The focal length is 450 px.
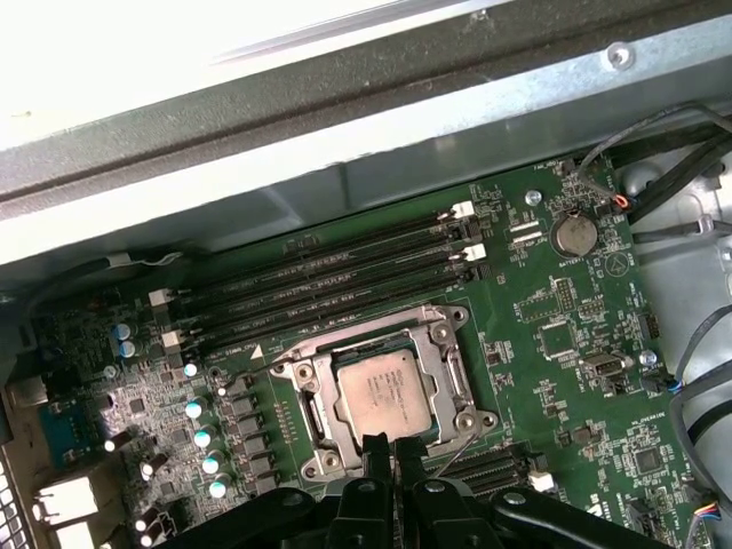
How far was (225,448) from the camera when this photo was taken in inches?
8.99

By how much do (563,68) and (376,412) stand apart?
0.18m

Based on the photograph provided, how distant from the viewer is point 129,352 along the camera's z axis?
0.716ft

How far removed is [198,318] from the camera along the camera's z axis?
0.22 metres

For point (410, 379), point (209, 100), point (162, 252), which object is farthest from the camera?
point (410, 379)

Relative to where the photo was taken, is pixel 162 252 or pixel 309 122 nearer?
pixel 309 122

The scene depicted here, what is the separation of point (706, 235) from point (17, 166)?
294mm

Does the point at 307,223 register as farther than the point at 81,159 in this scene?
Yes

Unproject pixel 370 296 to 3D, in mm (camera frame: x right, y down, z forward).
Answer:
(2, 8, 225)

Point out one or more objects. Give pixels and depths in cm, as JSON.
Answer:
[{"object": "cpu cover", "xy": [447, 378], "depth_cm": 22.1}, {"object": "green motherboard", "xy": [549, 344], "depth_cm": 22.8}]

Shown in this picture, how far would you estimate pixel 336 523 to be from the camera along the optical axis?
9.0 cm

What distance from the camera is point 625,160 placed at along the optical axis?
241 mm

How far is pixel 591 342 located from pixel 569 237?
5.5 centimetres

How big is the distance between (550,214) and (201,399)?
0.20 meters

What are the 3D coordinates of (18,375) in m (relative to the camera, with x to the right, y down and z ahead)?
(-0.157, 0.043, 0.202)

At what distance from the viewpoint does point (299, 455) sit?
0.750 ft

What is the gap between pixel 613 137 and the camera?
20.0 cm

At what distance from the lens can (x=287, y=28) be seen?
0.23 m
